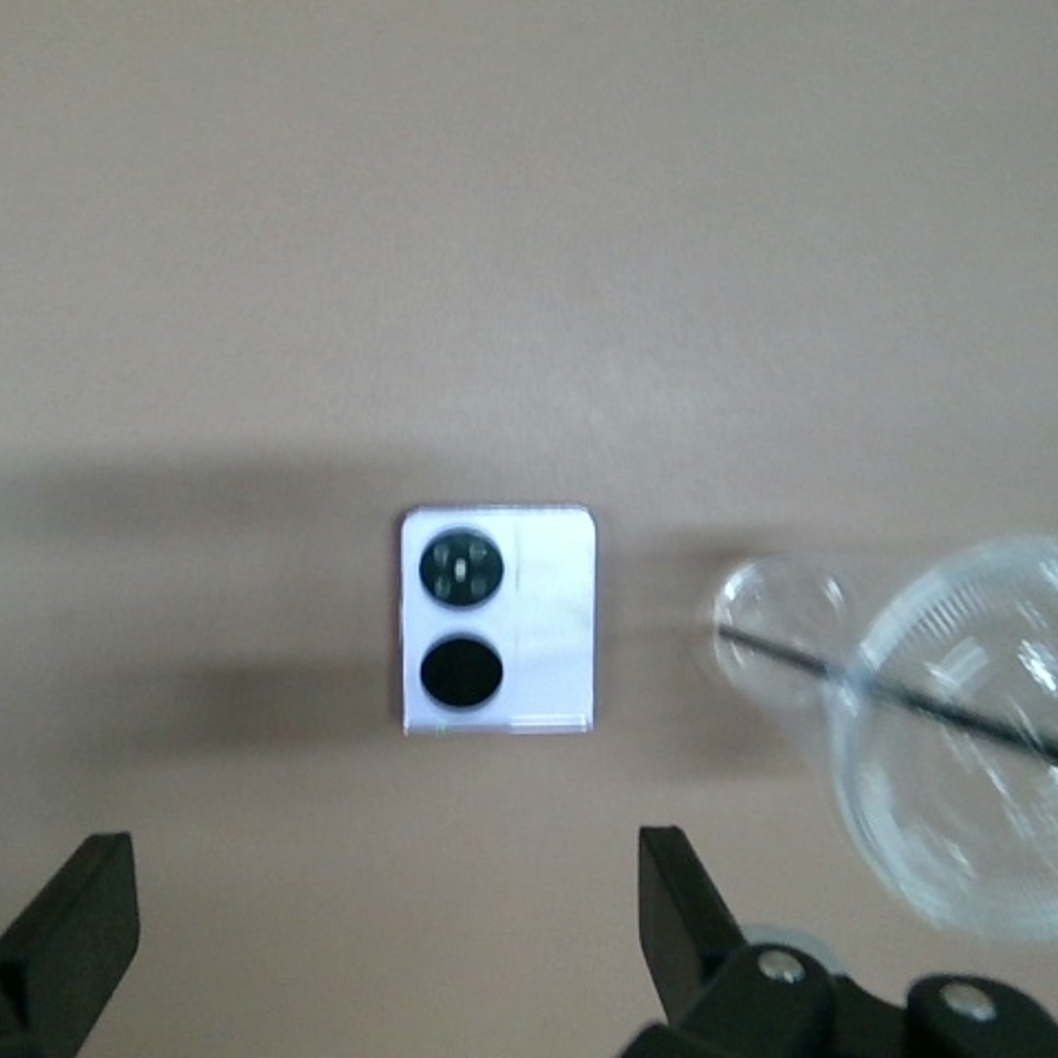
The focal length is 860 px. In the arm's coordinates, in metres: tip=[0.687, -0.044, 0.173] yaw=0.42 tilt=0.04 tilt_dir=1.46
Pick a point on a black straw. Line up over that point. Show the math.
Black straw: pixel (902, 695)
Spot straight below the gripper: (402, 653)
Gap right in the picture ≈ 0.123 m
Gap up in the picture ≈ 0.015 m, after correcting for the viewing angle (in raw pixels, the point is below the landing spot)
Picture right, in the arm's axes = (cos(yaw), sin(yaw)) = (cos(0.42), sin(0.42)) = (0.913, 0.408)
Picture up, in the arm's axes = (-sin(yaw), cos(yaw)) = (-0.408, 0.913)
Move = gap right × picture right + gap up × picture up = 0.123 × (0.913, 0.408) + 0.015 × (-0.408, 0.913) = (0.106, 0.064) m
New position = tip + move = (0.687, -0.044) + (0.106, 0.064) = (0.793, 0.020) m
Distance to move = √(0.106² + 0.064²) = 0.124 m
Already lined up (within 0.02 m)? 0.124 ≥ 0.02, so no
